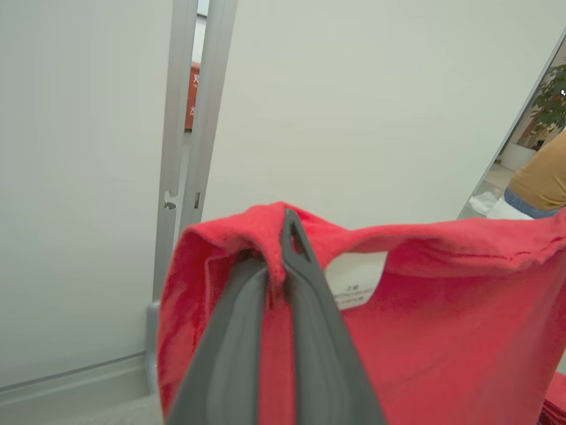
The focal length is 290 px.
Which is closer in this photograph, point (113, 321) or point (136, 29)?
point (136, 29)

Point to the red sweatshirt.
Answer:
(449, 330)

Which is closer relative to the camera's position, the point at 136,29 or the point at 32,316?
the point at 136,29

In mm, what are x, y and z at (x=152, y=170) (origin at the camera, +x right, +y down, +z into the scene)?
(-209, -67, 449)

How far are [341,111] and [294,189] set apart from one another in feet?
0.587

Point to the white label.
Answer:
[355,280]

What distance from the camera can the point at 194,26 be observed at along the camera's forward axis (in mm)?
373

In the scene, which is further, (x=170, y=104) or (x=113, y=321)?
(x=113, y=321)

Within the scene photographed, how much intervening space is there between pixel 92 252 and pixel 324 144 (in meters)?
0.473

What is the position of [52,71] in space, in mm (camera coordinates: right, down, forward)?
(-285, -175, 326)

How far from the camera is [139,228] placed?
1.612ft

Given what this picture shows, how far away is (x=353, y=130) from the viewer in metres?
0.597

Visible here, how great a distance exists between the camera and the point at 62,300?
0.498m

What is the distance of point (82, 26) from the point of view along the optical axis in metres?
0.318

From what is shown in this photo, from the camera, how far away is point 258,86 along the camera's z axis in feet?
1.497

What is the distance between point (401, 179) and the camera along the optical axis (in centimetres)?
75.7

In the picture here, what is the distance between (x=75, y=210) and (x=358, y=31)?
1.805ft

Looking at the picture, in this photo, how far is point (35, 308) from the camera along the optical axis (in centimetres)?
48.0

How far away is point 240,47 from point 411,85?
387mm
